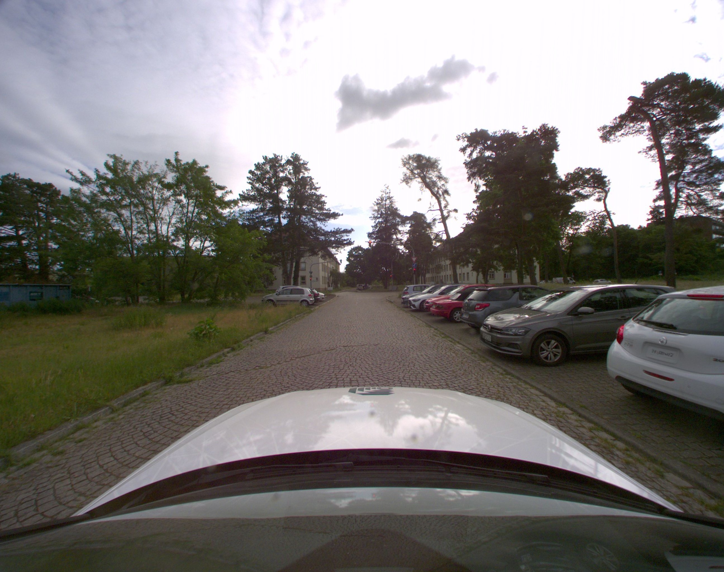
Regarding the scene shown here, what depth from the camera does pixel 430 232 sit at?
39.4 m

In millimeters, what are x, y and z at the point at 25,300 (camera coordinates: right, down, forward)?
(-18617, 838, 14775)

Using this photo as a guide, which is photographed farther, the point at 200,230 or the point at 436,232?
the point at 436,232

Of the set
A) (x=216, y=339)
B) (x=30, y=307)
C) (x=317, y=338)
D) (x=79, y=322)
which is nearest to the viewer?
(x=216, y=339)

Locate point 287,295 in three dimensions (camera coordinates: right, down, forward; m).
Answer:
(-5.77, 0.81, 19.62)

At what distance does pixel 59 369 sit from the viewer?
455 cm

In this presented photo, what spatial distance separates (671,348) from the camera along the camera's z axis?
9.57 ft

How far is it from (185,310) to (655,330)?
705 inches

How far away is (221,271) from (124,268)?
4903 mm

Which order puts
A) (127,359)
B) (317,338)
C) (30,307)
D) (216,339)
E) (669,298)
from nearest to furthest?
(669,298)
(127,359)
(216,339)
(317,338)
(30,307)

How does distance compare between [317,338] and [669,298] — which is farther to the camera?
[317,338]

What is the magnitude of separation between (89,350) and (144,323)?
133 inches

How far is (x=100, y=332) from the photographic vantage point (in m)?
9.47

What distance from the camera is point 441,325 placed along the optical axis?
33.2ft

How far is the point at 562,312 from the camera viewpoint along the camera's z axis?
5.17 m

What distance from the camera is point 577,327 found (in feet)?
16.5

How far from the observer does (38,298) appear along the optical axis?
50.5ft

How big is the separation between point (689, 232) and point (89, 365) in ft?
217

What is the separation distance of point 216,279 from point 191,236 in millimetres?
3468

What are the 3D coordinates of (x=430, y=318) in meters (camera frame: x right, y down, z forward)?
(2.82, 1.49, 12.04)

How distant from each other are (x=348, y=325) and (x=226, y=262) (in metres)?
11.1

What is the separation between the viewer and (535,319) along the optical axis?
16.8 ft

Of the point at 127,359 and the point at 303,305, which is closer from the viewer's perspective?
the point at 127,359
